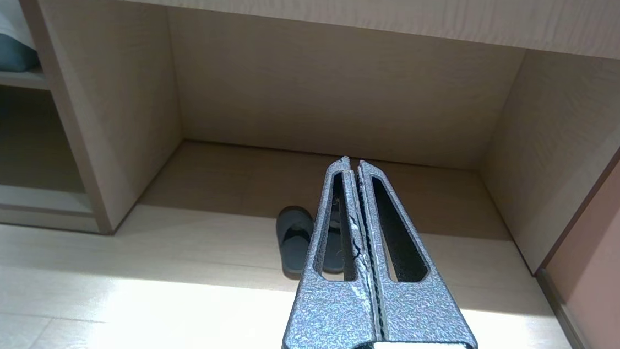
spatial distance the surface at column 227, row 171 to the surface at column 61, row 233 = 498 mm
the surface at column 540, row 270 or the surface at column 451, row 53 nearer camera = the surface at column 540, row 270
point-to-point distance the surface at column 199, row 53–the surface at column 197, row 313 = 835 mm
which farther the surface at column 199, row 53 or the surface at column 197, row 313 = the surface at column 199, row 53
the surface at column 61, row 233 depth (from camera) = 984 mm
measured depth of the surface at column 227, row 171 = 1248 mm
est. distance the surface at column 556, row 209 to the surface at column 451, row 53 = 585 mm
